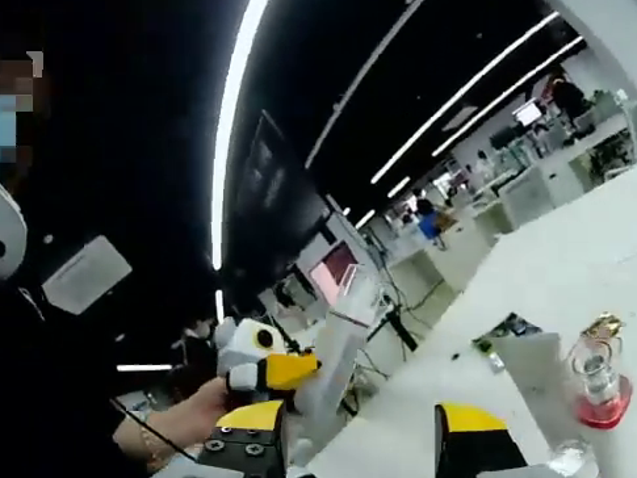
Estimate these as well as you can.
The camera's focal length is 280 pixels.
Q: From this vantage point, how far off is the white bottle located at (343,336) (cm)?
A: About 19 centimeters from the camera.
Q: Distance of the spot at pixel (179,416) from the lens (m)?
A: Estimated at 0.25 meters.
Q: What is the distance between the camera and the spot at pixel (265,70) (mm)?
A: It's about 2227 millimeters away.
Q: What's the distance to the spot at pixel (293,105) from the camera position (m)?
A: The spot at pixel (293,105) sits about 2.92 meters away.
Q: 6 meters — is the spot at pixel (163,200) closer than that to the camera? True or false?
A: True
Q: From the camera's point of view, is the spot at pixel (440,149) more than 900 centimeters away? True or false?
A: False
